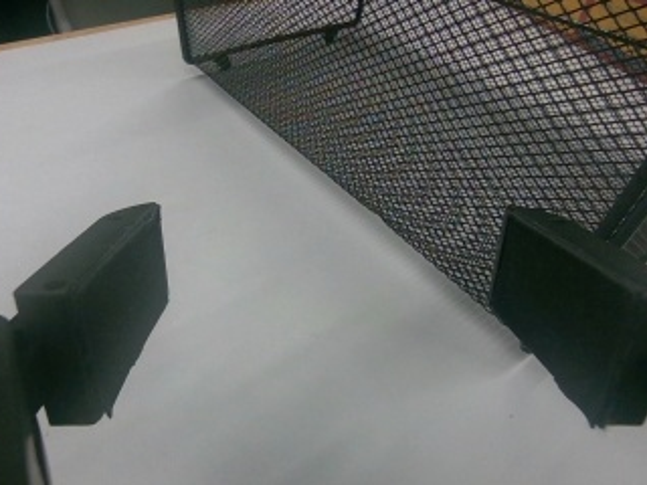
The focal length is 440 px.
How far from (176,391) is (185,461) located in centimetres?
2.5

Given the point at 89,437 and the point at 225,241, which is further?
the point at 225,241

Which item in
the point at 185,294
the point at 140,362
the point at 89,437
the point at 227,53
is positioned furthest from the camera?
the point at 227,53

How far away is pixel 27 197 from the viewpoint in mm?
225

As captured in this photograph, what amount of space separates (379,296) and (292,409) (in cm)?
6.3

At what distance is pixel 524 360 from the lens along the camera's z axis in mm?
172

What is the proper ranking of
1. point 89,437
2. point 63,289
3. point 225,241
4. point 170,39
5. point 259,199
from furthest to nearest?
point 170,39 > point 259,199 > point 225,241 > point 89,437 > point 63,289

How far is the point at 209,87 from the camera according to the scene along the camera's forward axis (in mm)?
327

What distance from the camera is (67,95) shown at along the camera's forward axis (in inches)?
12.11

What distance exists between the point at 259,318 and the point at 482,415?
3.54 inches

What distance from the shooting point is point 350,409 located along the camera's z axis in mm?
154

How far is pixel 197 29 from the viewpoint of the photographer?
32.1cm

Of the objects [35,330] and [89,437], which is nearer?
[35,330]

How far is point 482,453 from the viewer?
146mm

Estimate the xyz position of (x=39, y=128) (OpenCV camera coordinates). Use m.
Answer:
(-0.185, -0.074, 0.274)

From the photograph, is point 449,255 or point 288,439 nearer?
point 288,439

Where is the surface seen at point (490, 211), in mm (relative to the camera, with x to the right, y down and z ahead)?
(87, -16, 234)

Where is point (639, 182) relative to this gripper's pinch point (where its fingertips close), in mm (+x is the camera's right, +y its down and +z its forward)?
(79, -10, 4)

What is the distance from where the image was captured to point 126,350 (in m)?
0.086

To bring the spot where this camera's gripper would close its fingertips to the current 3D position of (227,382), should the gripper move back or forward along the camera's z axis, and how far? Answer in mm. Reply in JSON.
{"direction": "forward", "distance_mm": 49}

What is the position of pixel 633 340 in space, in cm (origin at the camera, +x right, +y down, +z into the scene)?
(4.9, 1.6, 7.1)

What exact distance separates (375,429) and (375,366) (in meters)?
0.024

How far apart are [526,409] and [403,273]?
7.2cm

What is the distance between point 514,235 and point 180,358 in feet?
0.409

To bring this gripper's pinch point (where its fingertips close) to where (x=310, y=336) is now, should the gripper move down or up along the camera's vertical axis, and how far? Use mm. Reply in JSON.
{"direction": "down", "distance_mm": 42}

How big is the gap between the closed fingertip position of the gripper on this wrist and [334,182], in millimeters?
143

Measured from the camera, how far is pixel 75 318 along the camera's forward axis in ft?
0.226
